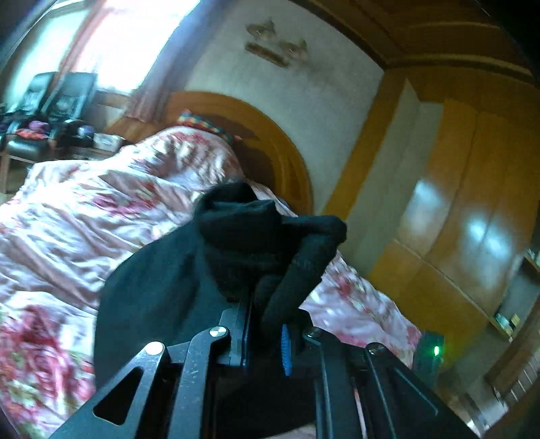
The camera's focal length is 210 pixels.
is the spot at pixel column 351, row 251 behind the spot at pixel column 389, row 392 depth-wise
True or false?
True.

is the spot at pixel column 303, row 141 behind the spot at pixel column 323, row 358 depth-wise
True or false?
True.

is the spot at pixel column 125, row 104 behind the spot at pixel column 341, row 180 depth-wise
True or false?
False.

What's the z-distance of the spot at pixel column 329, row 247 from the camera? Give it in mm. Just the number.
97

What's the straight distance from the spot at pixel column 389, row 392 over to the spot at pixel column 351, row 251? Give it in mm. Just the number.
1855

